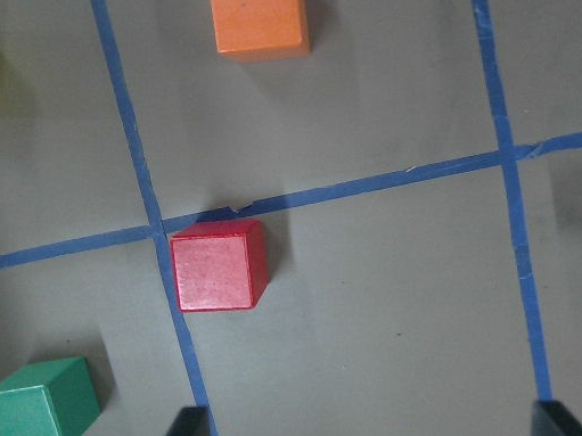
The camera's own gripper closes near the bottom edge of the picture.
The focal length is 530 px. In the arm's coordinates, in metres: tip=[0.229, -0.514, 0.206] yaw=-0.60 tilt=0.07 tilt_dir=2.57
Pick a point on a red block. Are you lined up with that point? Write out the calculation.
Red block: at (220, 261)
Going straight down, the gripper lands at: (365, 272)
Offset right in the picture ~ -0.087 m
Offset up in the picture ~ 0.019 m
Picture right, in the arm's axes = (cos(yaw), sin(yaw)) = (cos(-0.60), sin(-0.60)) = (0.825, -0.565)
Picture up, in the arm's axes = (-sin(yaw), cos(yaw)) = (0.565, 0.825)
Move = offset right * picture right + offset up * picture up = -0.087 * (0.825, -0.565) + 0.019 * (0.565, 0.825) = (-0.061, 0.065) m
New position = tip + move = (0.229, -0.514) + (-0.061, 0.065) = (0.168, -0.449) m
Distance to move = sqrt((-0.061)**2 + 0.065**2) = 0.089 m
Lined up (within 0.02 m)? 0.089 >= 0.02, so no
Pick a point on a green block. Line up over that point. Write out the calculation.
Green block: at (41, 406)
Going straight down, the gripper lands at: (365, 272)
Offset right in the picture ~ -0.214 m
Offset up in the picture ~ -0.077 m
Picture right, in the arm's axes = (cos(yaw), sin(yaw)) = (cos(-0.60), sin(-0.60)) = (0.825, -0.565)
Picture up, in the arm's axes = (-sin(yaw), cos(yaw)) = (0.565, 0.825)
Move = offset right * picture right + offset up * picture up = -0.214 * (0.825, -0.565) + (-0.077) * (0.565, 0.825) = (-0.220, 0.057) m
New position = tip + move = (0.229, -0.514) + (-0.220, 0.057) = (0.009, -0.457) m
Distance to move = sqrt((-0.220)**2 + 0.057**2) = 0.227 m
Lined up already (within 0.02 m)? 0.227 >= 0.02, so no
